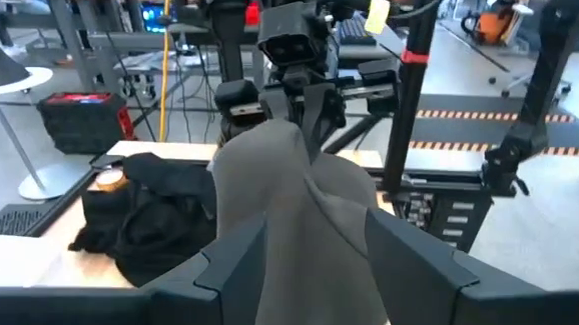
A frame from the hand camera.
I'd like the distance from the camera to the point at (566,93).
The depth is 3.130 m.
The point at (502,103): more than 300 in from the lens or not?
No.
